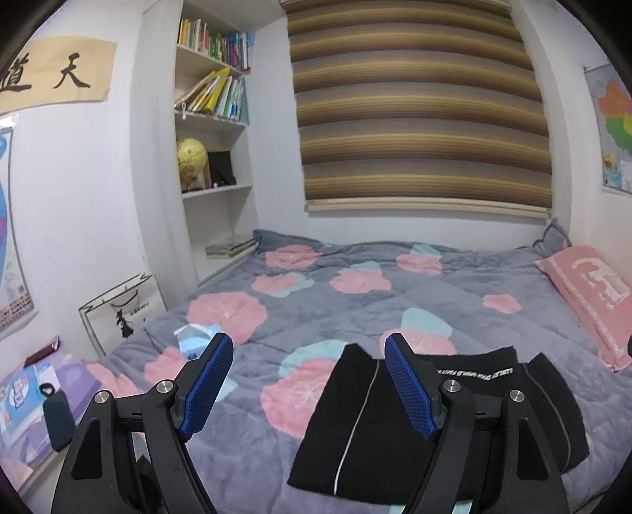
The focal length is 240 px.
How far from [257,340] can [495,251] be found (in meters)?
1.18

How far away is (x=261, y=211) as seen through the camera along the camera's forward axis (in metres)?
1.42

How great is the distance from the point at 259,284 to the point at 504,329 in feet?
3.10

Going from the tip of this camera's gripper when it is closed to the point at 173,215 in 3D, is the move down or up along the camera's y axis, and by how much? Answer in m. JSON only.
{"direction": "up", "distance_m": 0.260}

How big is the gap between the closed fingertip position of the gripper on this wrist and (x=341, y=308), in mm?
693

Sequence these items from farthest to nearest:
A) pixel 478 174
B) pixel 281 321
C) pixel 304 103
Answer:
1. pixel 304 103
2. pixel 478 174
3. pixel 281 321

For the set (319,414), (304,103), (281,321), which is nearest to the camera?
(319,414)

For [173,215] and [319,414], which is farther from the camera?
[173,215]

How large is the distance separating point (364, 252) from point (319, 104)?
801mm

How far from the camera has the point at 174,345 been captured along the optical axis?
641 mm

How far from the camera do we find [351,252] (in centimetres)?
120.7

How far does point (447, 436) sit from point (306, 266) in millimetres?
1112

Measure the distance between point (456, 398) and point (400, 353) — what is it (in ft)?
0.11

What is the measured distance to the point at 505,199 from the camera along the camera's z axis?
89.4cm

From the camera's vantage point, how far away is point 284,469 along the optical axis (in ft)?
0.99

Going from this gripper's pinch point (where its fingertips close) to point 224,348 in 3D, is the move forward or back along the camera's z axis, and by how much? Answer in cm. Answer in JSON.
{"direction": "back", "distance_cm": 2.7}

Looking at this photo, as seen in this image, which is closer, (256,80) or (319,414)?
(319,414)

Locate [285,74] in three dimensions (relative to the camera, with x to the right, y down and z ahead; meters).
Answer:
(-0.141, -1.093, 1.034)

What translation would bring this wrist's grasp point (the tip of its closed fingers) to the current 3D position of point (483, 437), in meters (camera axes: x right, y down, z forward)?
(0.271, 0.226, 0.116)

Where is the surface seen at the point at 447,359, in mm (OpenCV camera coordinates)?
(267, 173, 407)

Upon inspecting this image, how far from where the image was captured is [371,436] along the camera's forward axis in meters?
0.31

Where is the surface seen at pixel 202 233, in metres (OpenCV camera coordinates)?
(-0.618, -0.219, 1.290)

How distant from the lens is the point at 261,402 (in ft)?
1.54

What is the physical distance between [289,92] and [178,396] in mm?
1435

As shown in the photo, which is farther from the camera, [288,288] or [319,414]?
[288,288]

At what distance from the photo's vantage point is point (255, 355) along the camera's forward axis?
2.065 feet

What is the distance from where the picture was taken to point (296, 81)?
102.5 cm
